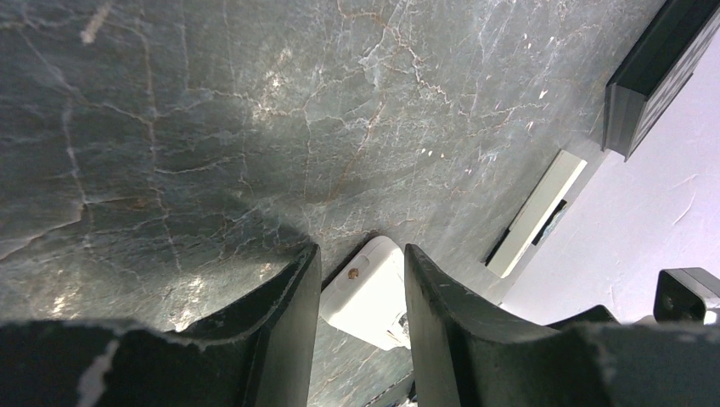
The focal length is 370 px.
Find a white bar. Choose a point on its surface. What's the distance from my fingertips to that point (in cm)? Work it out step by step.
Where the fingertips would meet: pixel (361, 250), depth ~ 14.9 cm
White bar: pixel (563, 171), depth ~ 37.1 cm
Ahead = object depth - fingertip depth = 37.1 - 14.9 = 22.2 cm
Right of the fingertips ~ 20.2 cm
Down from the fingertips ~ -5.2 cm
Total distance = sqrt(ahead**2 + right**2 + down**2) = sqrt(22.2**2 + 20.2**2 + (-5.2)**2) = 30.5 cm
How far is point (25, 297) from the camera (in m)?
0.079
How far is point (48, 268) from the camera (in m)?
0.079
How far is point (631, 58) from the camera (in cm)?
34.6
